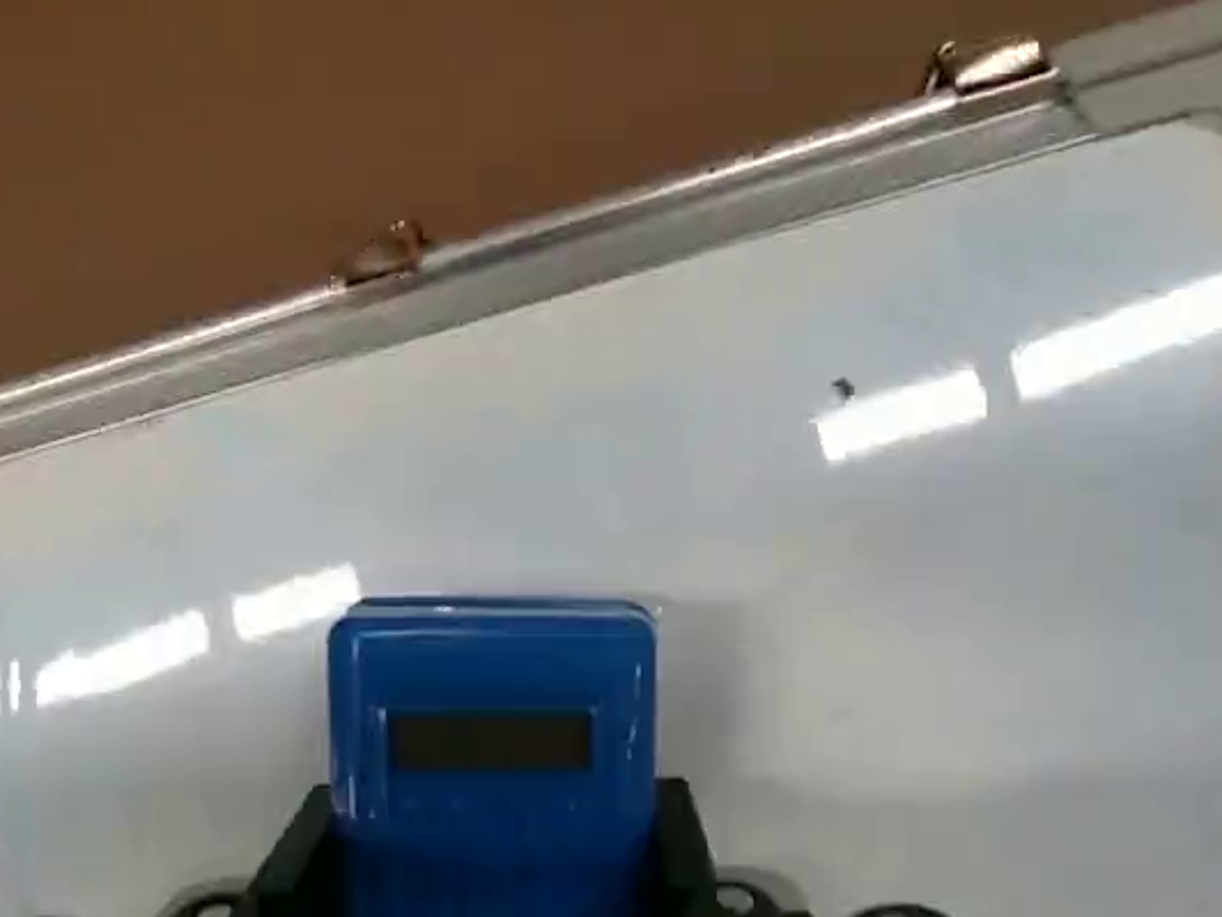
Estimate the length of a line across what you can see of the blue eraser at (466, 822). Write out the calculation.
True size ≈ 4.6 cm
Endpoints: (338, 822), (648, 822)
Apparent size = 648 - 338 = 310 px
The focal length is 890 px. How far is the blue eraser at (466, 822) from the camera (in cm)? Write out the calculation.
Distance from the camera = focal length × true size / apparent size = 890 × 4.6 / 310 = 13.2 cm
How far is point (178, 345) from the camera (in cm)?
18.5
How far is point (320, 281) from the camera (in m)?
0.18
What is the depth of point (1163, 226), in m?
0.16
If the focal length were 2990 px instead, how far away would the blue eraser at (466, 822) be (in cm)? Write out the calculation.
Distance from the camera = focal length × true size / apparent size = 2990 × 4.6 / 310 = 44.4 cm
